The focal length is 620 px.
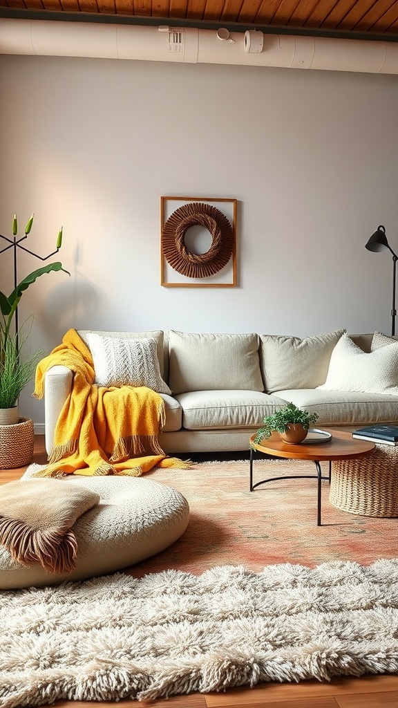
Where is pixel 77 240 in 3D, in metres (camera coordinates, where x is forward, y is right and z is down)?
(4.82, -0.94, -0.88)

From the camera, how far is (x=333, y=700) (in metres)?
1.49

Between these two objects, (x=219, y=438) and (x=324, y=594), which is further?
(x=219, y=438)

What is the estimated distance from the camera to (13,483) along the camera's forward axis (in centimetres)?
243

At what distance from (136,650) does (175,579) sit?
0.49 m

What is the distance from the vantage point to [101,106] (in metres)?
4.78

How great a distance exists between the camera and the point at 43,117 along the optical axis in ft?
15.6

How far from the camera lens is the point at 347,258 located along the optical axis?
16.8ft

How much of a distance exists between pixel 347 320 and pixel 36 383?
8.55 ft

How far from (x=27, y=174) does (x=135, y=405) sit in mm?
2150

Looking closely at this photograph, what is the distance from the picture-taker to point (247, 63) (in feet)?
15.3

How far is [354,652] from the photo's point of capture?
1.63 metres

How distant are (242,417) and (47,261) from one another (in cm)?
204

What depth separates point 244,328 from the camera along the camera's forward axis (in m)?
5.04

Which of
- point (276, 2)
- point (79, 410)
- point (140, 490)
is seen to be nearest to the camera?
point (140, 490)

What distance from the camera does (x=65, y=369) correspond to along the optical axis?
3.76 meters

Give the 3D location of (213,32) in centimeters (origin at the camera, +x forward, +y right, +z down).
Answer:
(451, 10, -234)

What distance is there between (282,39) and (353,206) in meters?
1.38

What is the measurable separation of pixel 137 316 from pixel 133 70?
1.90 metres

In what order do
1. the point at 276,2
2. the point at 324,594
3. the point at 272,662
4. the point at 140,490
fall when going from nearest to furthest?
the point at 272,662 < the point at 324,594 < the point at 140,490 < the point at 276,2

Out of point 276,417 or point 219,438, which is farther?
point 219,438

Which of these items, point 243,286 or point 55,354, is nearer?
point 55,354

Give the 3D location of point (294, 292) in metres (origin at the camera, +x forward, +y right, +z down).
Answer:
(5.05, 0.78, -0.51)
